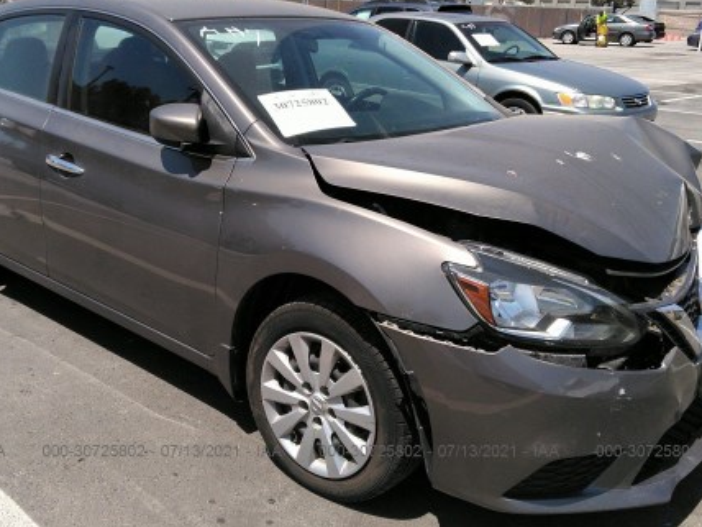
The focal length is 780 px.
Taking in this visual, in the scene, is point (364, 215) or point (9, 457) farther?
point (9, 457)

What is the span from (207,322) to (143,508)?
28.4 inches

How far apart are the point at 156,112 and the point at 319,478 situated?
59.3 inches

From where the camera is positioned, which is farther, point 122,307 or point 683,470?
point 122,307

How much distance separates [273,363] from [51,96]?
6.00 feet

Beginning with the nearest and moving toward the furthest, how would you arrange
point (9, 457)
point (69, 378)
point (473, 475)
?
point (473, 475) < point (9, 457) < point (69, 378)

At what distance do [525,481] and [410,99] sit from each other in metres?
1.87

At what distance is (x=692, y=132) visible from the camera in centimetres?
1227

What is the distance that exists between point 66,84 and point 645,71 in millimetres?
24265

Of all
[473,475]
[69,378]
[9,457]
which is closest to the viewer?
[473,475]

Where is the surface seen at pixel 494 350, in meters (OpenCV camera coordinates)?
(0.42, 0.26, 2.34)

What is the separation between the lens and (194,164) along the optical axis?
9.91ft

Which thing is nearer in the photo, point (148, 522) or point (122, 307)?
point (148, 522)

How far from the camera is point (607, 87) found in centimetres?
920

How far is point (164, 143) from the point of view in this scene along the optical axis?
313cm

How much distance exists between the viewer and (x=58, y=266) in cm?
372

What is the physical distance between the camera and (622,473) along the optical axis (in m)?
2.46

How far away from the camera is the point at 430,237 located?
8.06ft

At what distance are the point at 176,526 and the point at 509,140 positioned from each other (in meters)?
1.93

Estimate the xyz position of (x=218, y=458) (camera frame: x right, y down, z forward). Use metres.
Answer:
(-0.53, 0.78, 3.09)

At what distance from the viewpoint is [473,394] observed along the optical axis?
93.2 inches

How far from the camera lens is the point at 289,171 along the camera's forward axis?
2794 mm

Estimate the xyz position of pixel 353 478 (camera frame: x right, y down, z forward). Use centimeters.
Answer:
(1, 75, 275)
